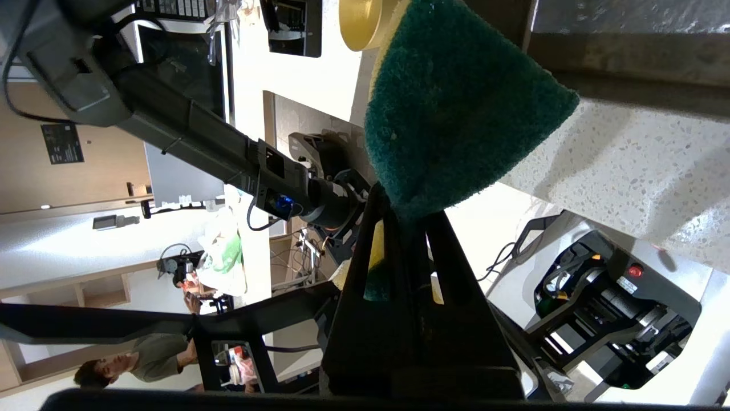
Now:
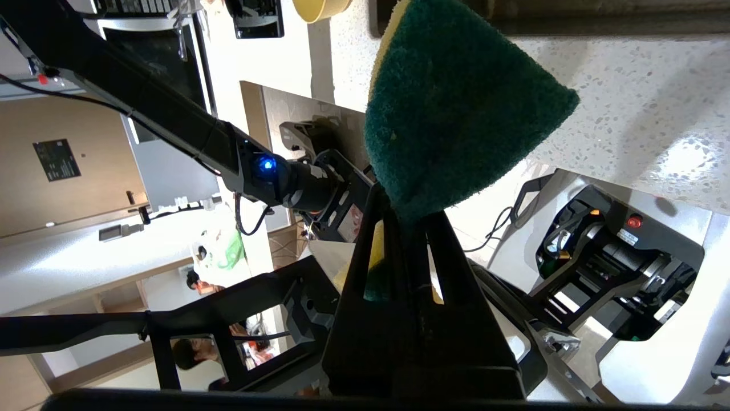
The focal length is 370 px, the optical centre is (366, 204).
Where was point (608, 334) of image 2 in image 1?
[598, 379]
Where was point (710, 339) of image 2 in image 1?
[700, 394]
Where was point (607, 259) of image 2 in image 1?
[604, 304]
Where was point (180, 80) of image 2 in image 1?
[200, 81]
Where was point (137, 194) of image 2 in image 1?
[137, 186]
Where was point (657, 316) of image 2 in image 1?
[649, 366]
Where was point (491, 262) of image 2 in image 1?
[489, 294]
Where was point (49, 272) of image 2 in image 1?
[37, 255]
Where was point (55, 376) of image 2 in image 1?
[25, 362]
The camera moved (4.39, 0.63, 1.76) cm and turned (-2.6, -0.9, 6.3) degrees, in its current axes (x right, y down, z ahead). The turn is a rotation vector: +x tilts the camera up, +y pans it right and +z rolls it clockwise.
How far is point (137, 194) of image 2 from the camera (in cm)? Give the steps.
Match in image 1: (137, 186)
Lens distortion: small
Corrected for the turn = (137, 186) rotated by (2.6, 0.9, -6.3) degrees = (143, 194)
Shift in x = 143 - 137 = 6 px, too small to triangulate
Depth ~ 309.6 cm
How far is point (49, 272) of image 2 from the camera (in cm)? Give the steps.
Match in image 1: (37, 255)
Lens distortion: small
Corrected for the turn = (37, 255) rotated by (2.6, 0.9, -6.3) degrees = (56, 272)
Shift in x = 56 - 49 = 7 px, too small to triangulate
Depth ~ 275.5 cm
